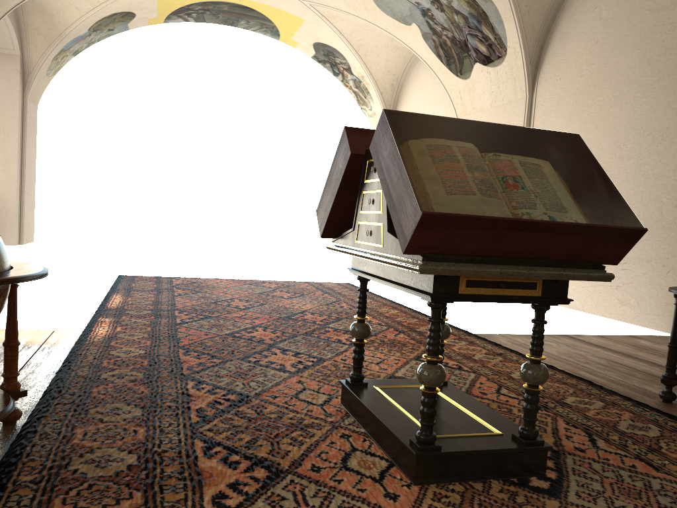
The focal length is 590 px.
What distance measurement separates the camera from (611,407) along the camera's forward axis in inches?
184

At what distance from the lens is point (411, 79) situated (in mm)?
18467

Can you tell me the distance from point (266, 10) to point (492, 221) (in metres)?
16.8

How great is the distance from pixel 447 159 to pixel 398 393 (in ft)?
5.89

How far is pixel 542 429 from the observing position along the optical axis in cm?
404

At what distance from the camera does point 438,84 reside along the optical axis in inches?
653

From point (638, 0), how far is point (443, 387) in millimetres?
8563

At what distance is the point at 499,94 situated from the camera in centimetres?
1325

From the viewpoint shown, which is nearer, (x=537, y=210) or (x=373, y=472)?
(x=537, y=210)

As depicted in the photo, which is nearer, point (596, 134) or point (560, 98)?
point (596, 134)

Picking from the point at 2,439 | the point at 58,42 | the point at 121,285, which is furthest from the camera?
the point at 58,42

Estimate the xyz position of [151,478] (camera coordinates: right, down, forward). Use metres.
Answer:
(-0.93, 1.06, 2.92)

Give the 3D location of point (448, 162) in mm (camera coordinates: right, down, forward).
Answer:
(550, -516, 2927)

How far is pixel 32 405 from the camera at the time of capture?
12.8ft

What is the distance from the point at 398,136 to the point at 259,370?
2.79m

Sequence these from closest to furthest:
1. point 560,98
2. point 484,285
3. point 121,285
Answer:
point 484,285 → point 121,285 → point 560,98

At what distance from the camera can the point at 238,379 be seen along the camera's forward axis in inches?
187

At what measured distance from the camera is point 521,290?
309cm

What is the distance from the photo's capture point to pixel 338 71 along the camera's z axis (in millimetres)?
20005

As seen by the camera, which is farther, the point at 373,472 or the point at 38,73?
the point at 38,73

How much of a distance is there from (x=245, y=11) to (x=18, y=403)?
16.5 meters

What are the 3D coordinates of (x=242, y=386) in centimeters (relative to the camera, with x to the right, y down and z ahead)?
(-75, 94, 454)

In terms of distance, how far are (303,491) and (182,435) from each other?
3.20 ft
